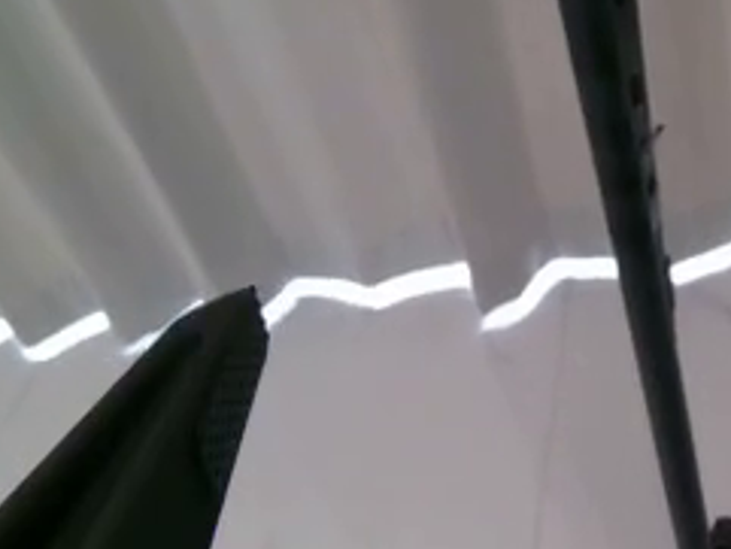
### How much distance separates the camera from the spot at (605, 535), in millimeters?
991 millimeters

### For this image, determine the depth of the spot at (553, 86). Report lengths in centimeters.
115.3 centimeters

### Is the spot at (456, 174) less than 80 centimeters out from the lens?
no

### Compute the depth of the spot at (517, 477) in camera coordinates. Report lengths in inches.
42.7 inches

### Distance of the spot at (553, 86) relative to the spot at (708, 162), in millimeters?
212 millimeters

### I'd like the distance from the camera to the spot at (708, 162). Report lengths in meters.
1.165 meters

